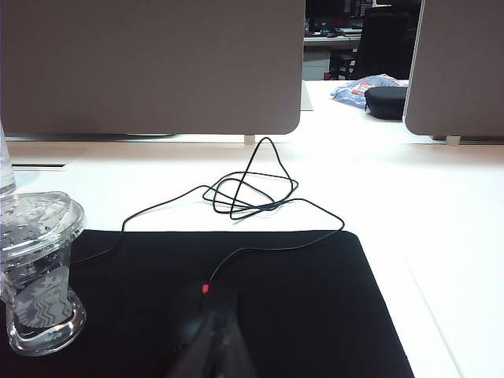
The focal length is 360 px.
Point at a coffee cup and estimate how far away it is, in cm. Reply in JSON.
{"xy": [38, 272], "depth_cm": 24.0}
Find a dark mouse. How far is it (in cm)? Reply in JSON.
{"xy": [193, 316], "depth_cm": 27.6}
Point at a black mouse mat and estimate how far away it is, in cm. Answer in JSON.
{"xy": [315, 308], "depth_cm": 31.8}
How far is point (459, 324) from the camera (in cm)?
30.5
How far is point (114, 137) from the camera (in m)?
0.786
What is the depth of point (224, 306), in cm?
28.8
